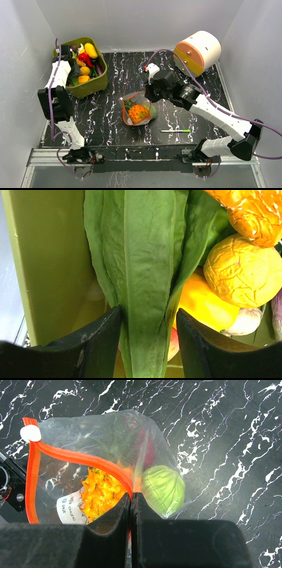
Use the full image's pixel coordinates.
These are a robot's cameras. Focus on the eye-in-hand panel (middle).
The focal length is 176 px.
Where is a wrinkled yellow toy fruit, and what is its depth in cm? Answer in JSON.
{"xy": [243, 271], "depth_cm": 11.9}
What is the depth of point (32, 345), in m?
0.10
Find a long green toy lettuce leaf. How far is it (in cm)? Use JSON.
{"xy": [144, 251], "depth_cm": 11.1}
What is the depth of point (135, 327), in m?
0.13
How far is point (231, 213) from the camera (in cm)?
9.7
